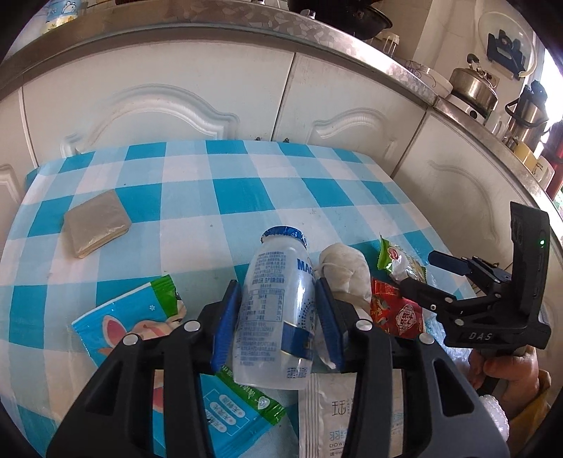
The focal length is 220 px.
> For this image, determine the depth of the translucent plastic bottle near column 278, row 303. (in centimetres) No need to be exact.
9
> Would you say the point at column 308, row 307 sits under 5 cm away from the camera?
No
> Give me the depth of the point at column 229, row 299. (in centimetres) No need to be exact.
9
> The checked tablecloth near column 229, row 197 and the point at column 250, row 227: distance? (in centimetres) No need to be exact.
4
